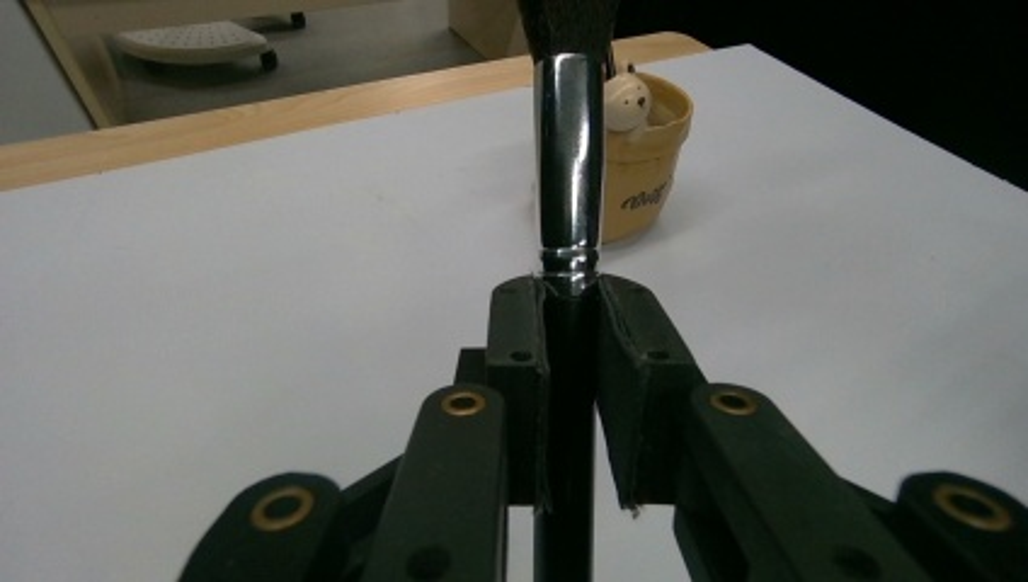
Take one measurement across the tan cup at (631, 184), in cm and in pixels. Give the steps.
True size ≈ 9.9 cm
Opposite edges: (615, 241), (662, 81)
Size in the image = √((662 − 615)² + (241 − 81)²) = 167 px
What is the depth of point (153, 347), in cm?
24.9
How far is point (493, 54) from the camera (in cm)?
179.8
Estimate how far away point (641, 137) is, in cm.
27.1
